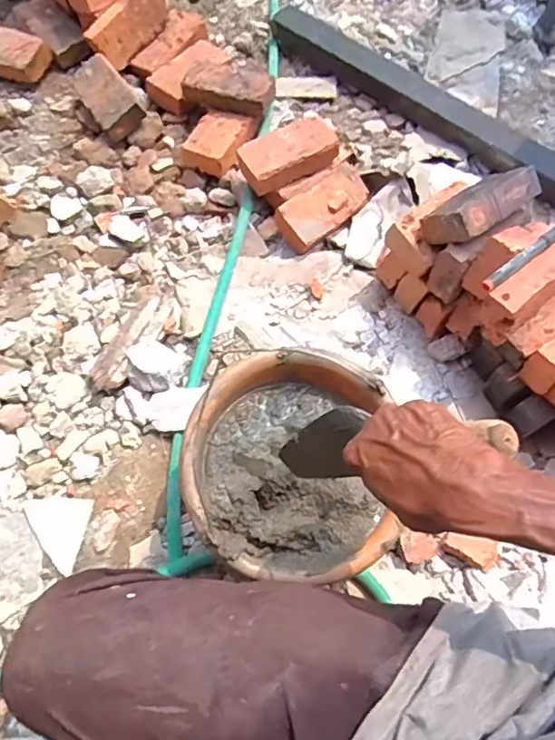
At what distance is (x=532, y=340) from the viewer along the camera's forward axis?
2.317ft

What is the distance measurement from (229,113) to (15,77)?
0.44 m

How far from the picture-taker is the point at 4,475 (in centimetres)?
72.4

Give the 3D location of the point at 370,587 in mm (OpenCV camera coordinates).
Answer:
(117, 272, 678)

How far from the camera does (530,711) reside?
1.168ft

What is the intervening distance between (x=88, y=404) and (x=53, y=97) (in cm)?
66.9

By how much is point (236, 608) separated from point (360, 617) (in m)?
0.10

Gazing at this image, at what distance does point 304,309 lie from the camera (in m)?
0.84

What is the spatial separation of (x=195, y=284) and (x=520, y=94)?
2.713 ft

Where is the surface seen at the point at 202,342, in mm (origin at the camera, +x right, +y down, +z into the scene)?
(-112, -41, 807)

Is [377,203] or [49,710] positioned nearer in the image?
[49,710]

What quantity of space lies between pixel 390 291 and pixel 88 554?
0.57 m

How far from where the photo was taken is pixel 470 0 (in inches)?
49.99

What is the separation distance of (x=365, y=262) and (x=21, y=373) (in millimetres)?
554

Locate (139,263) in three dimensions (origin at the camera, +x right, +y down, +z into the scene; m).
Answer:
(-0.229, -0.176, 0.894)

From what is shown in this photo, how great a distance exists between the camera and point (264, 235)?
0.91m

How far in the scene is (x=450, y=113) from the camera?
0.99m

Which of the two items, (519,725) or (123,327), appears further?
(123,327)

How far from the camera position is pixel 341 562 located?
57.8cm

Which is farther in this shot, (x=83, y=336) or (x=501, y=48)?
(x=501, y=48)

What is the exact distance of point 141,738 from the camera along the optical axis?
38.3 cm

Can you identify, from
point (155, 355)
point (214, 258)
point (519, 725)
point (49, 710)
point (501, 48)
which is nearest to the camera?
point (519, 725)

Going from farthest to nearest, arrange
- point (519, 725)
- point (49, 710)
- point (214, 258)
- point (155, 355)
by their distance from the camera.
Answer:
point (214, 258)
point (155, 355)
point (49, 710)
point (519, 725)
